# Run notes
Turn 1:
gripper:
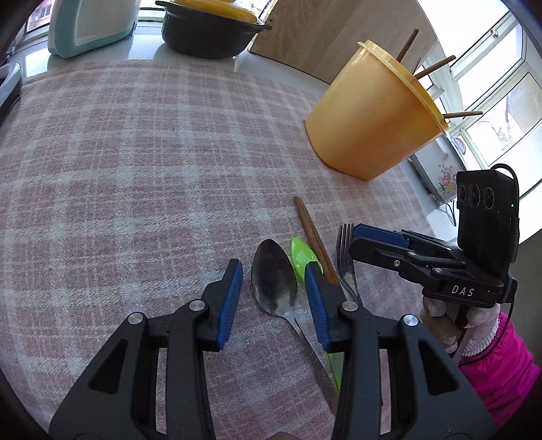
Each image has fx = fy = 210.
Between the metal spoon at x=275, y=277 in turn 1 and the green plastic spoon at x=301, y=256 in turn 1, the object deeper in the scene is the green plastic spoon.
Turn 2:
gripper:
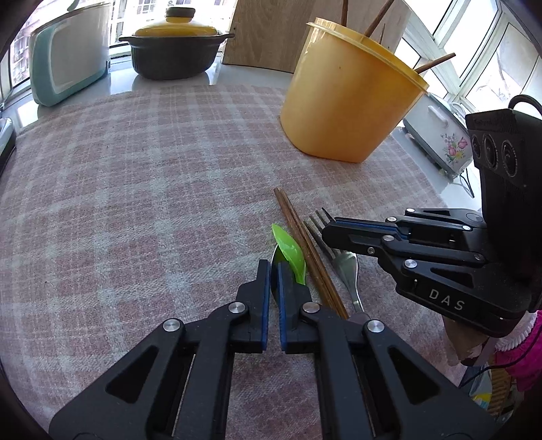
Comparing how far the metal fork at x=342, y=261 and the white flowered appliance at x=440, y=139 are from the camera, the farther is the white flowered appliance.
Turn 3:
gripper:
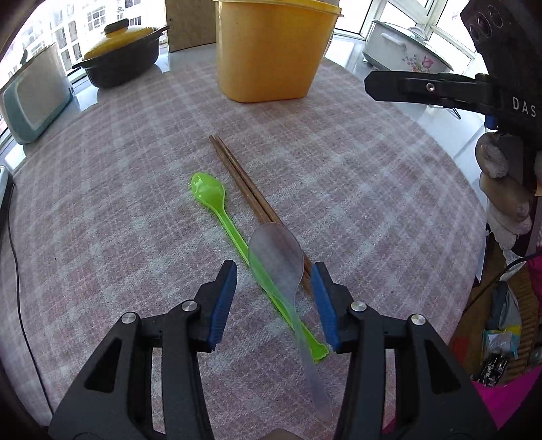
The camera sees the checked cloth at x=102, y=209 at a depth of 14.1 cm.
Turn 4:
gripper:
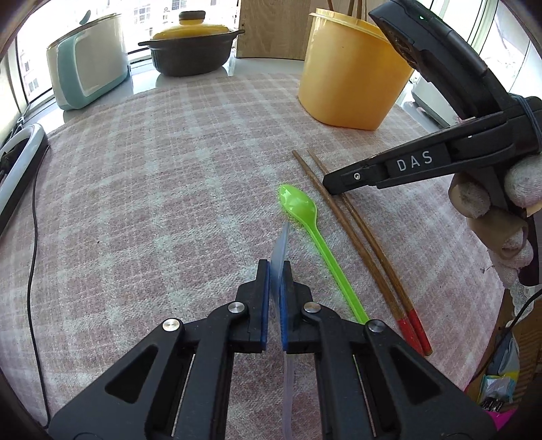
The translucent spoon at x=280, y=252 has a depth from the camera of 13.0 cm.
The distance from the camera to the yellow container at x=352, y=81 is 18.4 cm.
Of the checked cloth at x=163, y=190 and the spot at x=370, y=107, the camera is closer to the checked cloth at x=163, y=190.
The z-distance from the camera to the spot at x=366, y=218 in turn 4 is 17.1 cm.
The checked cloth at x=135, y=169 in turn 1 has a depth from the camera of 11.9 cm.
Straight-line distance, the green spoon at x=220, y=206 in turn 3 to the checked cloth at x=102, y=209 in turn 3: 11.3 cm.
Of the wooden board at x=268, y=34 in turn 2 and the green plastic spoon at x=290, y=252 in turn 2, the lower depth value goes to the green plastic spoon.
